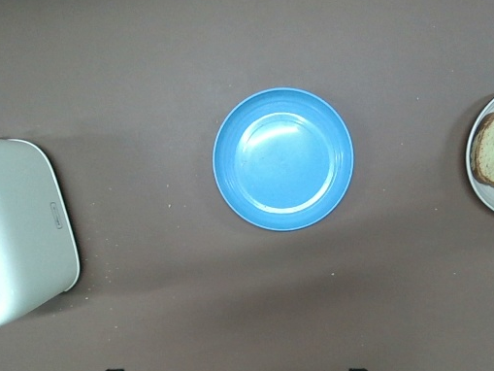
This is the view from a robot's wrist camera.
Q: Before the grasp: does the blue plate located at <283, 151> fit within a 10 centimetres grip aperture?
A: No.
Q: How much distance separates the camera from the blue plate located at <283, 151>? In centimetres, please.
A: Approx. 54.4 centimetres.
